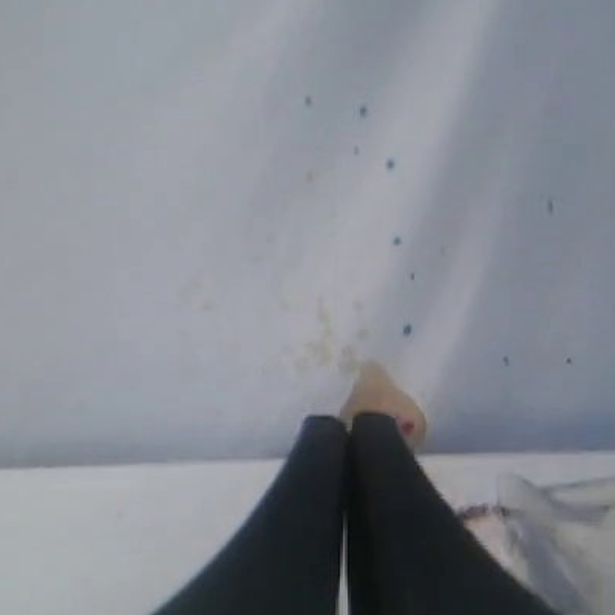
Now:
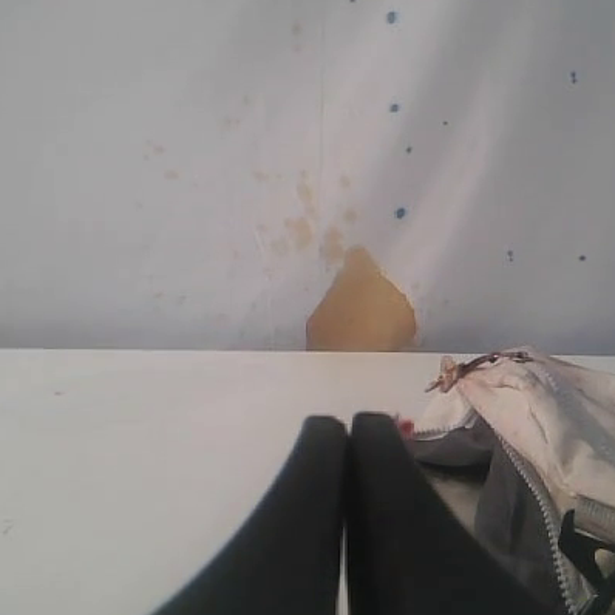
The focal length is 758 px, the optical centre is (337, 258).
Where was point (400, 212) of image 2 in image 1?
[407, 329]
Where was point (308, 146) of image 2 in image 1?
[323, 277]
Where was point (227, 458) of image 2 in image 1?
hidden
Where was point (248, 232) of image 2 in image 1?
[274, 352]
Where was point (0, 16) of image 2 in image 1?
[56, 186]
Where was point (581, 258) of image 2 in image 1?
[568, 361]
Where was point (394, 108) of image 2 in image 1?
[397, 242]
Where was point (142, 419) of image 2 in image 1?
[193, 536]
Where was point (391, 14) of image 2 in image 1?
[390, 162]
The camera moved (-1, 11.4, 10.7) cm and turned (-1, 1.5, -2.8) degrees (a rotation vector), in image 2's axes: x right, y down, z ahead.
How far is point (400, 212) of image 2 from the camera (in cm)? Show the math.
Match in image 1: (407, 329)
Lens distortion: small
With the camera's turn undone = (407, 329) rotated by (1, -1.5, 2.8) degrees = (384, 318)
Disparity in y = 318 - 212 = 106 px
Pixels from centre = 318 - 258 = 60 px
Depth = (focal length · move down - pixels from centre · move ahead) / disparity = (758 · 11.4 - 60 · 10.7) / 106 = (8641.2 - 642) / 106 = 7999.2 / 106 = 75.5 cm
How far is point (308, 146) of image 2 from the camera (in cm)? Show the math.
Match in image 1: (323, 277)
Lens distortion: small
With the camera's turn undone = (323, 277) rotated by (1, -1.5, 2.8) degrees = (303, 263)
Disparity in y = 263 - 146 = 117 px
Pixels from centre = 263 - 258 = 5 px
Depth = (focal length · move down - pixels from centre · move ahead) / disparity = (758 · 11.4 - 5 · 10.7) / 117 = (8641.2 - 53.5) / 117 = 8587.7 / 117 = 73.4 cm
